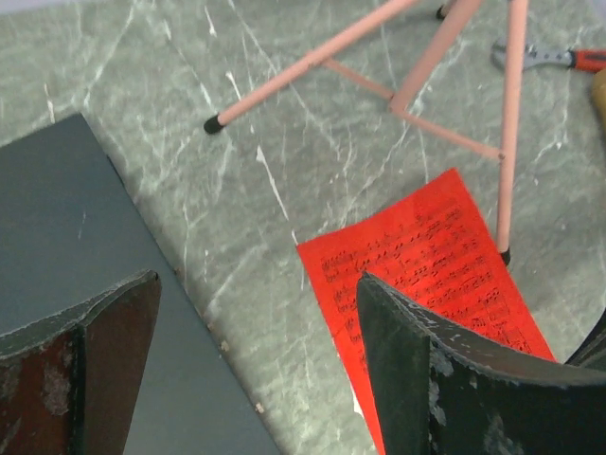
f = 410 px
Compared to the stand located at (514, 114), which way vertically is the page located at (432, 256) in the image, down or up? Answer in JSON.
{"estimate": "down"}

Please indicate whether the robot's gripper is to the left or right of the page located at (432, 256) in the image. Answer in JSON.
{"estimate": "left"}

What direction should the gripper shift laterally to get closer to the stand located at (514, 114)? Answer in JSON.
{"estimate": "right"}

Does the gripper overshoot the page located at (432, 256) with its fingertips when it advances 0.1 m in its pointing direction? Answer in JSON.
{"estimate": false}

